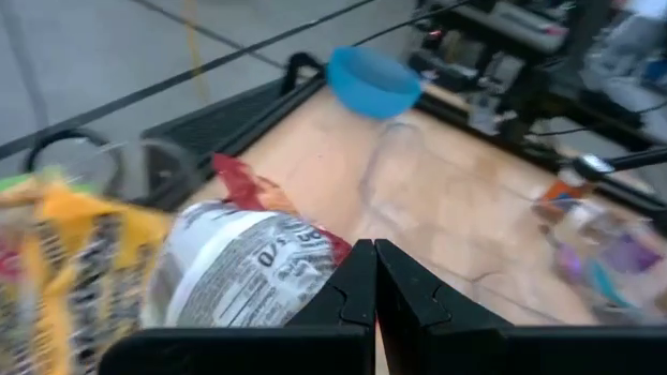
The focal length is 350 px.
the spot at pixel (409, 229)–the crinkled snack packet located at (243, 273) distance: 13.1 in
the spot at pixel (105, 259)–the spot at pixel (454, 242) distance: 14.3 in
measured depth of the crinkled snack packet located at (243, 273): 4.2 in
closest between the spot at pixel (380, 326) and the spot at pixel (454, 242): the spot at pixel (380, 326)
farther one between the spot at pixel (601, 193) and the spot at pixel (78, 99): the spot at pixel (78, 99)
